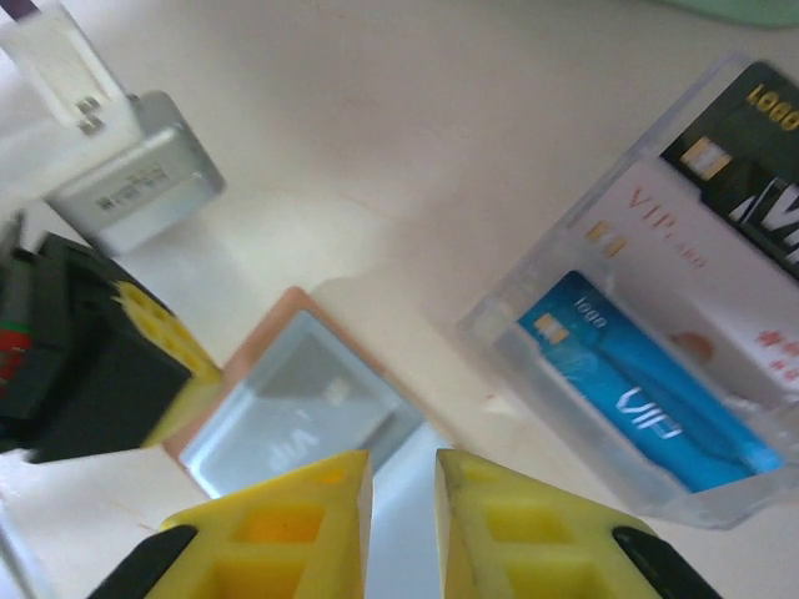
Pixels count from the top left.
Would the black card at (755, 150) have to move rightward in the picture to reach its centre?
no
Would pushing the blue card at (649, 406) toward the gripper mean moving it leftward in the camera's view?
yes
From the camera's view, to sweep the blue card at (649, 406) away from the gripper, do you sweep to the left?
no
